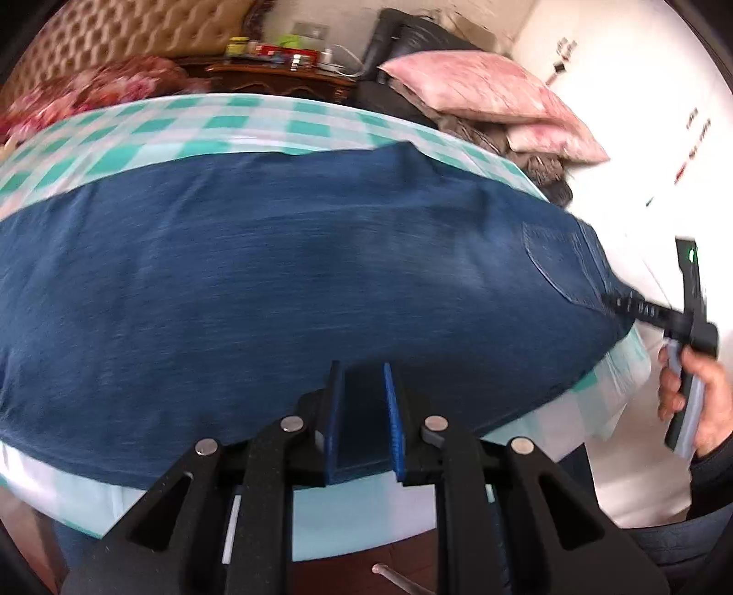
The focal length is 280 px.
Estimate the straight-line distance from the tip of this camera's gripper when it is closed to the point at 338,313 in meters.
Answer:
0.03

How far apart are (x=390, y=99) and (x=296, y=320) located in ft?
2.74

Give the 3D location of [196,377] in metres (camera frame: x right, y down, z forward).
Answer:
(-0.070, 0.032, 0.100)

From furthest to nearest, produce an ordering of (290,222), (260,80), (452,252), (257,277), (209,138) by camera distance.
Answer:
1. (260,80)
2. (209,138)
3. (452,252)
4. (290,222)
5. (257,277)

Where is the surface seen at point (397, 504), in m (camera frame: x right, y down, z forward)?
(0.014, 0.088, 0.098)

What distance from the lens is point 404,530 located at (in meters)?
0.09

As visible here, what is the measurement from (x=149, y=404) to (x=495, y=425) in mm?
168

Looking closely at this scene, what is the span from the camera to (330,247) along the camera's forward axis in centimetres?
16.1

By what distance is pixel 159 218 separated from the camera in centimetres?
13.7

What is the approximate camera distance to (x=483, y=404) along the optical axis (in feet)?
0.44

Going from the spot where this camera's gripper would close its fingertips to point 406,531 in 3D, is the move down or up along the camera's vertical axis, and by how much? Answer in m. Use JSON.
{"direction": "down", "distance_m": 0.067}

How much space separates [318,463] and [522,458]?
0.05 m

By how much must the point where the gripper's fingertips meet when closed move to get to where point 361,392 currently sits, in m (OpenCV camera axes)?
(-0.001, 0.006, -0.009)

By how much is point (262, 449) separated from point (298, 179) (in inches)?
7.13

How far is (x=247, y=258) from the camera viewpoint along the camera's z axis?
0.14 m

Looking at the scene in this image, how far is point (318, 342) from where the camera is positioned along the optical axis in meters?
0.13

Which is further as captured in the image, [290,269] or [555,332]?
[555,332]

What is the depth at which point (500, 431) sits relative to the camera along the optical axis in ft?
0.43

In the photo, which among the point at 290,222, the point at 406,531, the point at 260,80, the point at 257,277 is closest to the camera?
the point at 406,531

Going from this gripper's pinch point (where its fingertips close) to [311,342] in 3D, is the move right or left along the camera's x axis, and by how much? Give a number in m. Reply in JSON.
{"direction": "left", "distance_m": 0.024}

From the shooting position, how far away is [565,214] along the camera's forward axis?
0.997 feet

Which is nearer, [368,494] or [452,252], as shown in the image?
[368,494]

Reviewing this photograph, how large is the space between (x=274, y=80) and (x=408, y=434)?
1107mm

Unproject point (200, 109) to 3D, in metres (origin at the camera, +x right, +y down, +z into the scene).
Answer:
(-0.238, -0.278, 0.287)

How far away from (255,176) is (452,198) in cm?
17.2

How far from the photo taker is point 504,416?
132 mm

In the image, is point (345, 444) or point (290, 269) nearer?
point (345, 444)
